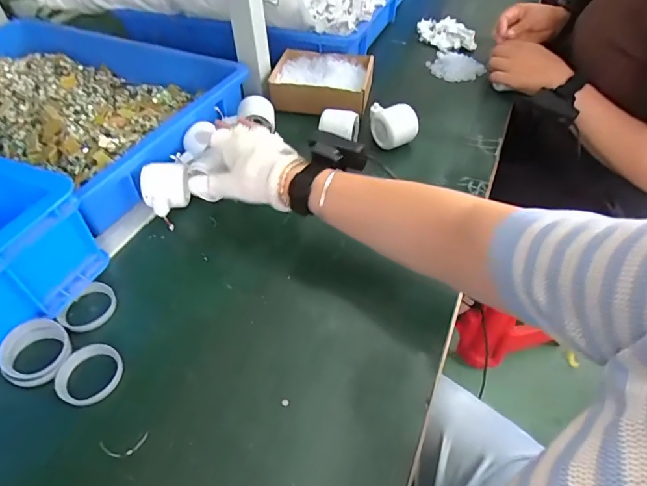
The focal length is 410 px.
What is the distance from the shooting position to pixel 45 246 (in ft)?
1.41

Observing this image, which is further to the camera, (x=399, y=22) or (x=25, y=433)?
(x=399, y=22)

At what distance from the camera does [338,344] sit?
0.42 meters

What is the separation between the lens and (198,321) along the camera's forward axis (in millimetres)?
451

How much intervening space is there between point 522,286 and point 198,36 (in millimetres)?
849

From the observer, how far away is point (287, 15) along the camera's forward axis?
0.77 meters

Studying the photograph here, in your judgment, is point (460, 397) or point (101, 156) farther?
point (101, 156)

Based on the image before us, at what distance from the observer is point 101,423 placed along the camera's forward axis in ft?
1.25

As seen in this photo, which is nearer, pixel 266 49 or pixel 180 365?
pixel 180 365

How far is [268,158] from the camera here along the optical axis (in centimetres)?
48.6

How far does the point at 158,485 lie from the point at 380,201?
320mm

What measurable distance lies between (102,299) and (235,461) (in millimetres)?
249

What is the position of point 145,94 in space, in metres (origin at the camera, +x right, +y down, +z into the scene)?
(-0.331, -0.275, 0.768)

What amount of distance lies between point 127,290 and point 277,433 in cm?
24.5

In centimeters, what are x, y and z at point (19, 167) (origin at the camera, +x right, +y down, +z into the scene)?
(-32.7, -8.1, 44.5)

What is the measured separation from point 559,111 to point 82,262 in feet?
2.31

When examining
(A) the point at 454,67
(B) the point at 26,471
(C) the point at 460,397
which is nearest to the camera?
(B) the point at 26,471

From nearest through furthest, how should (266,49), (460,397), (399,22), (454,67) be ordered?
(460,397) < (266,49) < (454,67) < (399,22)

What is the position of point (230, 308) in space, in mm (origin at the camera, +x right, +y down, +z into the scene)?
(-103, 73, 461)

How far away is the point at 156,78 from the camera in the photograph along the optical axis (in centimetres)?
81.9

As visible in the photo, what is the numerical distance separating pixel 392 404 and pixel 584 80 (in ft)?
2.01

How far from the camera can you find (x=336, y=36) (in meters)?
0.76

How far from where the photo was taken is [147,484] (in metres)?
0.35
